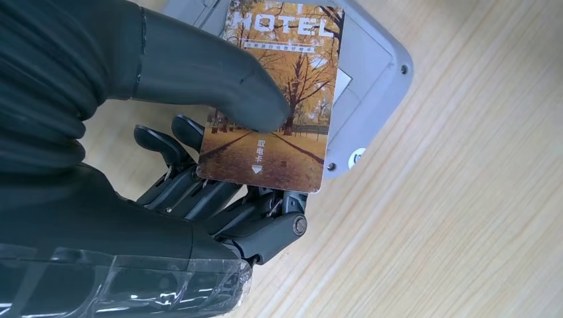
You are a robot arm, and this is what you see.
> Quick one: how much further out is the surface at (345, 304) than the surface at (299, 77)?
roughly 3.2 in
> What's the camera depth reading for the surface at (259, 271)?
roughly 7.7 in
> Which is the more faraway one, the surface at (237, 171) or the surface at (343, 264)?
the surface at (343, 264)
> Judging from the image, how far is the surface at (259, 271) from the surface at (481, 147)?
roughly 7.2 in
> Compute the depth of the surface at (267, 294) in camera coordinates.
roughly 7.9 in
